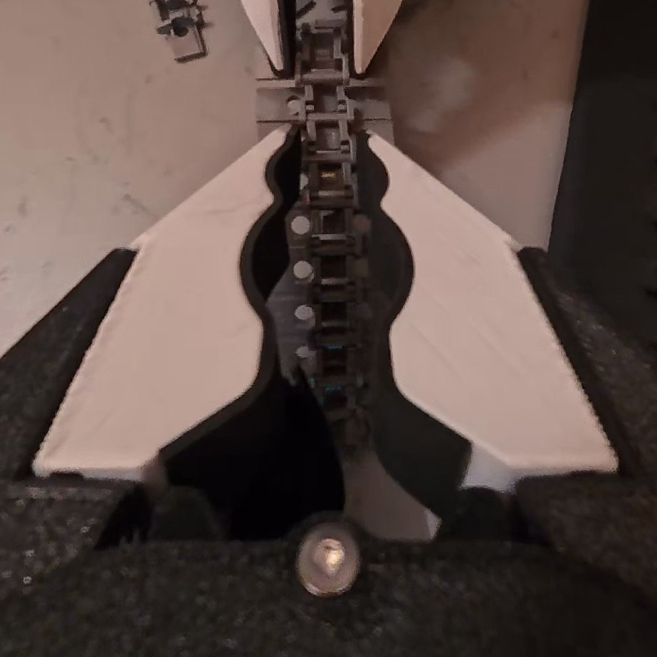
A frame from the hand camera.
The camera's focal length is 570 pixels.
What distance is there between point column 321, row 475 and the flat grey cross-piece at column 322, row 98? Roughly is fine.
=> My estimate is 10 cm.
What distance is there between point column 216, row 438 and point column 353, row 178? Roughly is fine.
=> My estimate is 10 cm.
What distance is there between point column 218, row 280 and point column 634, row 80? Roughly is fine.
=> My estimate is 17 cm.
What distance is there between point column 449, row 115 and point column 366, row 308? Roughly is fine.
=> My estimate is 9 cm.
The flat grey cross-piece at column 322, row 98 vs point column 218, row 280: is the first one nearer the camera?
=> Nope
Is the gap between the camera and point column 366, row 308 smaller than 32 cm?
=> Yep
